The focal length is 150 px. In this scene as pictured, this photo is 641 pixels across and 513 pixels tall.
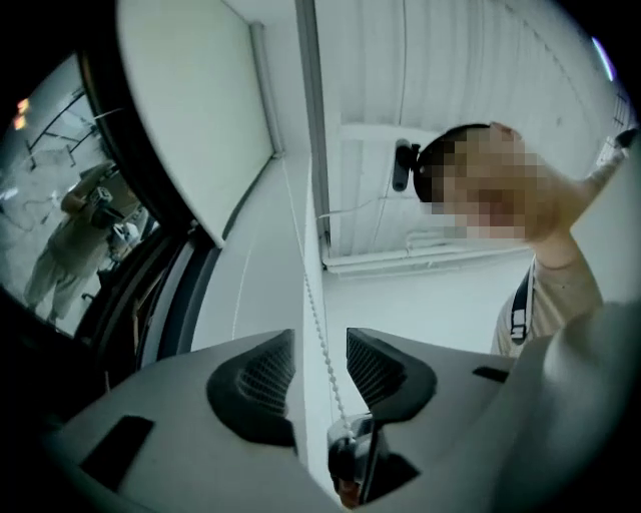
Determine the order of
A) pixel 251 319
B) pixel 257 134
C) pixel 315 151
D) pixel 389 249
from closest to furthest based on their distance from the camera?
pixel 251 319, pixel 257 134, pixel 315 151, pixel 389 249

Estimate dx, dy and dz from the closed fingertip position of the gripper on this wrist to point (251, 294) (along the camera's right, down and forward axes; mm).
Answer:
(-149, 23, 177)

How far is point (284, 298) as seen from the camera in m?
0.276

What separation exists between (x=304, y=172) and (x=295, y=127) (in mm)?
408

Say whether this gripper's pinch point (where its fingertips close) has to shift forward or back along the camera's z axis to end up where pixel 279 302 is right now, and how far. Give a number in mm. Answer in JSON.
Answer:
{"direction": "forward", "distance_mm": 162}

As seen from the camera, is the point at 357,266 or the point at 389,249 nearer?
the point at 357,266

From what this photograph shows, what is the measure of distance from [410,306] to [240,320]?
2.056 meters

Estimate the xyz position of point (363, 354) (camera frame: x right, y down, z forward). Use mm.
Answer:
(29, 68, 93)

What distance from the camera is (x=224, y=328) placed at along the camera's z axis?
245mm

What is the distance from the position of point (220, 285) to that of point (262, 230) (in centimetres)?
18.0

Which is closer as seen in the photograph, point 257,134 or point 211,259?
point 211,259

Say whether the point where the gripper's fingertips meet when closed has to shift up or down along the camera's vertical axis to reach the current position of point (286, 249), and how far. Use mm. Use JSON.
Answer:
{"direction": "up", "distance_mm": 68}

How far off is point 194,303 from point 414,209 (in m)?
2.009

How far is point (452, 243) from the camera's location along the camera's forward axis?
171.0cm

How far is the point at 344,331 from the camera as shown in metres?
1.636

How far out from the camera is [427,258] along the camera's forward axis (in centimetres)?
170.3

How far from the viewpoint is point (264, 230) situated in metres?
0.402

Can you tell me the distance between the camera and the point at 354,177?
4.267 ft

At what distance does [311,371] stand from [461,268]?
9.529ft

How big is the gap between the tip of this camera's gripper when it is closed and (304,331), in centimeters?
16.4

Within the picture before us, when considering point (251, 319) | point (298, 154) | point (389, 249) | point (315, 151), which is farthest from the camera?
point (389, 249)

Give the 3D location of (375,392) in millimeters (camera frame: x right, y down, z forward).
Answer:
(36, 91, 78)

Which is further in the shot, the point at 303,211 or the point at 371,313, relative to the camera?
the point at 371,313

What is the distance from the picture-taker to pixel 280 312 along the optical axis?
260mm

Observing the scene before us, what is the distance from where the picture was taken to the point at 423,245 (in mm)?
1705

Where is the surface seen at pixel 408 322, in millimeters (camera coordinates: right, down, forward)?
(1069, 816, 1647)

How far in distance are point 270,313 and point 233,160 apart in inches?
19.47
